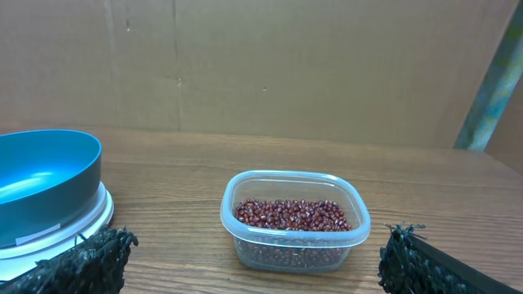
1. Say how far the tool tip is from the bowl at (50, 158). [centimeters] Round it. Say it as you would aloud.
Thirty-eight centimetres
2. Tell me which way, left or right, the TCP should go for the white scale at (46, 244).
Left
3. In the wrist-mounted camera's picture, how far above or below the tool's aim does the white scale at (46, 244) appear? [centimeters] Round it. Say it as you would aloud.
Down thirteen centimetres
